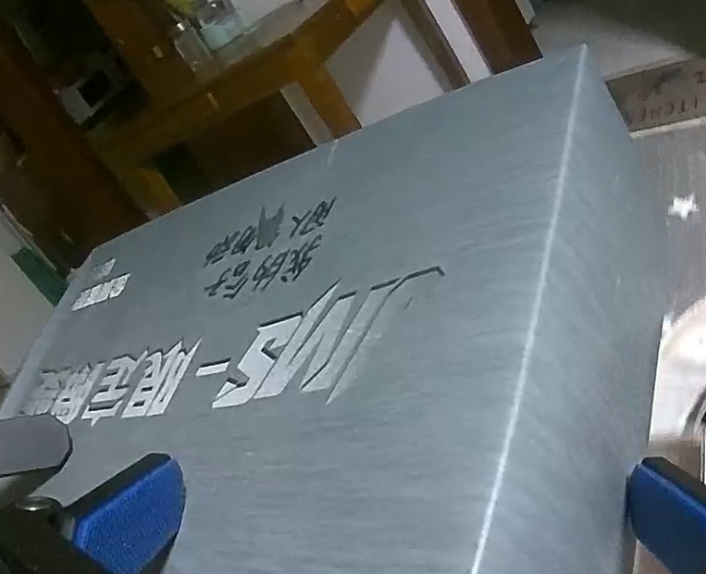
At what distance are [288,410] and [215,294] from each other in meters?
0.065

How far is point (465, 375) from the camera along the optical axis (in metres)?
0.121

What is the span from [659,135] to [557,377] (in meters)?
0.476

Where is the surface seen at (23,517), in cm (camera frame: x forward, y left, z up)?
(8.5, 4.7, -3.2)

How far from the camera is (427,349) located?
0.131 metres

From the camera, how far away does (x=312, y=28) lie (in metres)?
1.550

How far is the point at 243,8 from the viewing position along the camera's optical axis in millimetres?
2320

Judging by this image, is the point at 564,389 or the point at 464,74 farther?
the point at 464,74

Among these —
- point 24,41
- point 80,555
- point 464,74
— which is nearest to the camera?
point 80,555

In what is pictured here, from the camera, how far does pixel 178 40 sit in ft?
6.422

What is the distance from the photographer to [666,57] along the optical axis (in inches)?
83.81

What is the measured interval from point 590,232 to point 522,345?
40mm

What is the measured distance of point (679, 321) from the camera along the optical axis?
356mm

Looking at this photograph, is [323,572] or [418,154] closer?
[323,572]

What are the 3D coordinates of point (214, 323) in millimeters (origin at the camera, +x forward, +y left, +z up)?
(188, 39, -10)

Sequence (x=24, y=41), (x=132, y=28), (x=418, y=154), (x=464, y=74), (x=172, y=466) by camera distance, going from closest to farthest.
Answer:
(x=172, y=466) < (x=418, y=154) < (x=464, y=74) < (x=132, y=28) < (x=24, y=41)

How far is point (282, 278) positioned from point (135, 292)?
8.0 cm

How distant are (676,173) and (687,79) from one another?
1781mm

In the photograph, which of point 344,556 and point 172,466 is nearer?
point 344,556

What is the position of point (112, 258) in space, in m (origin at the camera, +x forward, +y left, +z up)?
(0.273, 0.100, 0.012)

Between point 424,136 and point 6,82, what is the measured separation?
3755 millimetres

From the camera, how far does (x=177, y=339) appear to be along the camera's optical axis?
0.195 meters

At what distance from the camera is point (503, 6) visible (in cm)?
214.7
